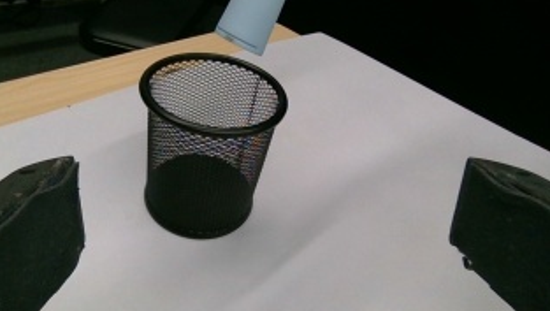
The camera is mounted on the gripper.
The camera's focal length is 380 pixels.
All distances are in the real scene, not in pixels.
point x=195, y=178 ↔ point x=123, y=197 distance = 83mm
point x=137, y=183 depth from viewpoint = 290mm
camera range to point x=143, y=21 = 1000mm
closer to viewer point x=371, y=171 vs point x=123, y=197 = point x=123, y=197
